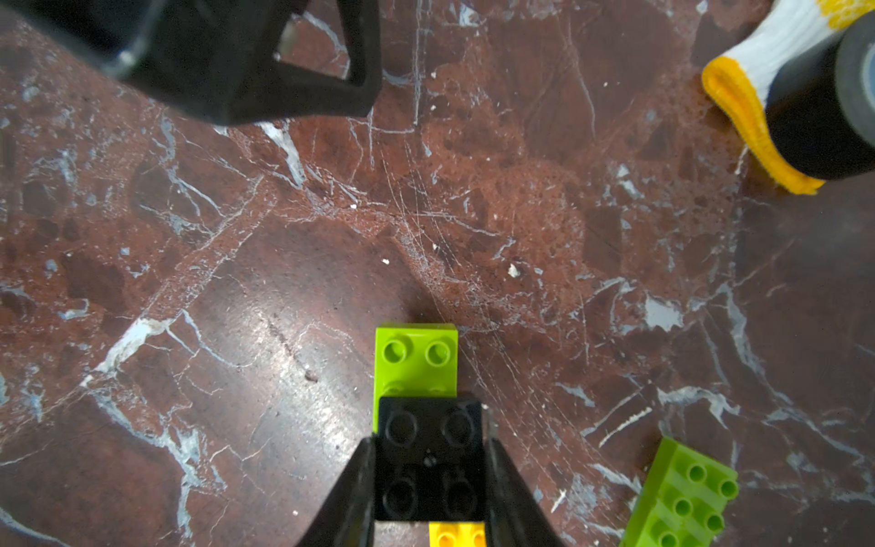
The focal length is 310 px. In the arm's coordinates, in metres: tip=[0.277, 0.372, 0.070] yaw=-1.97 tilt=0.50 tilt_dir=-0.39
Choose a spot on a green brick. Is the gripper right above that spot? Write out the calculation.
Green brick: pixel (691, 487)
Where the gripper would land: (430, 449)
Error right in the image ≈ 0.124 m
Error up in the image ≈ -0.040 m
Image right, in the arm's axes = (cos(yaw), sin(yaw)) = (cos(-1.97), sin(-1.97)) = (-0.389, -0.921)
Image up, in the arm's axes = (-sin(yaw), cos(yaw)) = (0.921, -0.389)
Move = error right * image right + error up * image up = 0.124 * (-0.389, -0.921) + (-0.040) * (0.921, -0.389) = (-0.085, -0.099) m
New position = tip + move = (0.277, 0.372) + (-0.085, -0.099) = (0.192, 0.273) m
Distance to move = sqrt((-0.085)^2 + (-0.099)^2) = 0.130 m
Lined up (within 0.02 m)? 0.130 >= 0.02, so no
